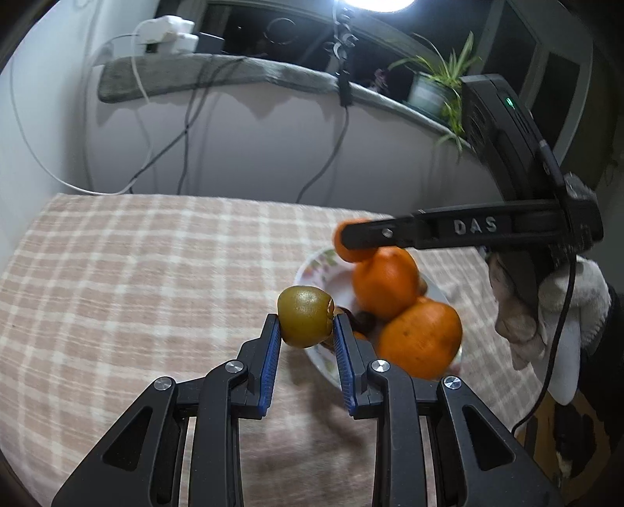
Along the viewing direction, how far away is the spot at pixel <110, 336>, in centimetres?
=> 13.8 cm
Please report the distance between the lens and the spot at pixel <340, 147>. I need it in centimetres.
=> 44.3 cm
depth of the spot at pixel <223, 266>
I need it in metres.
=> 0.227 m
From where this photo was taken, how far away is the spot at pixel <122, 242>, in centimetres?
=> 20.2 cm
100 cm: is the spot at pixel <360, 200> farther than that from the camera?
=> No
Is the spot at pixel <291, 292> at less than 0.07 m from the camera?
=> No
